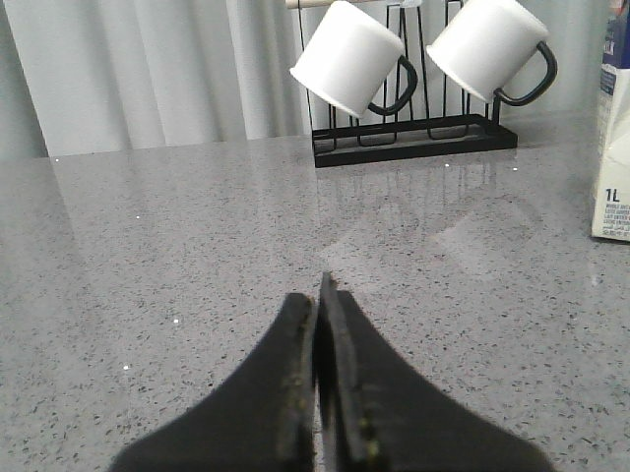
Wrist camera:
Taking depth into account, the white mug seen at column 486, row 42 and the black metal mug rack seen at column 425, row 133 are 17.7 cm apart.
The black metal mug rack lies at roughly 64.2 cm from the camera.
